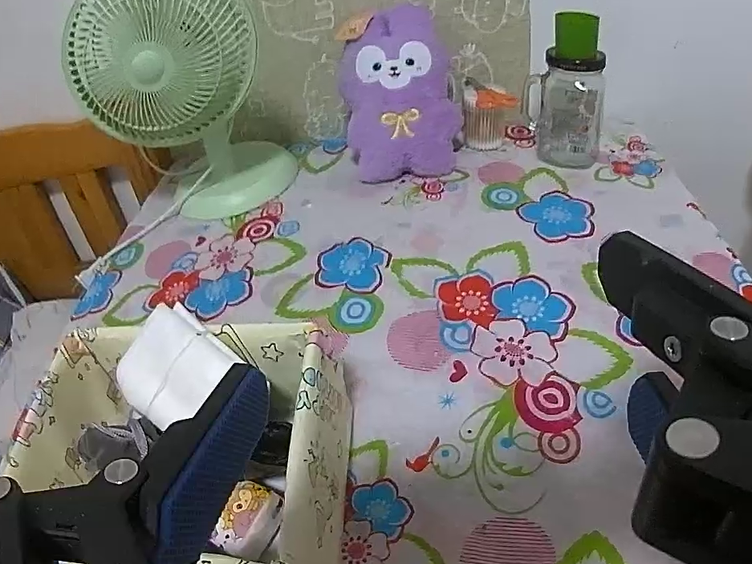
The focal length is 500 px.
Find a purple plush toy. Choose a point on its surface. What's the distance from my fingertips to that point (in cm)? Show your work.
Where the fingertips would meet: at (443, 363), depth ≈ 13.1 cm
Purple plush toy: at (405, 121), depth ≈ 56.2 cm
Ahead = object depth − fingertip depth = 56.2 − 13.1 = 43.1 cm
Right of the fingertips ≈ -4.5 cm
Down from the fingertips ≈ -16.6 cm
Straight-line distance = √(ahead² + right² + down²) = √(43.1² + (-4.5)² + (-16.6)²) = 46.4 cm
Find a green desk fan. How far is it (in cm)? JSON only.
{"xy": [160, 34], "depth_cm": 38.2}
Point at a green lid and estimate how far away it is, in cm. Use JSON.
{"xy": [575, 27], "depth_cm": 50.6}
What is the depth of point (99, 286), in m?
0.462
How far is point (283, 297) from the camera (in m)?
0.443
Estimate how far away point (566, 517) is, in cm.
26.7
